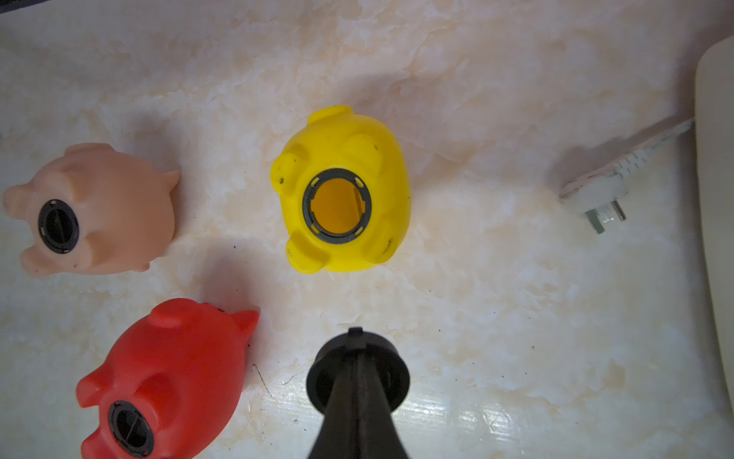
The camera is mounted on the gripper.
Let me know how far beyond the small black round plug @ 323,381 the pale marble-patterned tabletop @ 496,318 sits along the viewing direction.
133 mm.
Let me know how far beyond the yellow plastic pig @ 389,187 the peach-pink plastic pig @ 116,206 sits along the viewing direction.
59 mm.
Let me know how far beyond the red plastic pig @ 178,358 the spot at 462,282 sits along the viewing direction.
44 mm.
